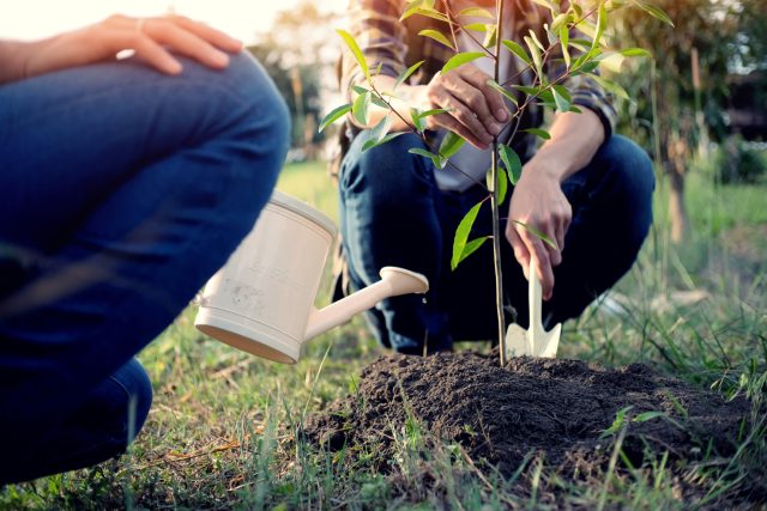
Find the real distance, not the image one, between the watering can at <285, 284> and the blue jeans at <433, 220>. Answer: Roughly 0.29 metres.
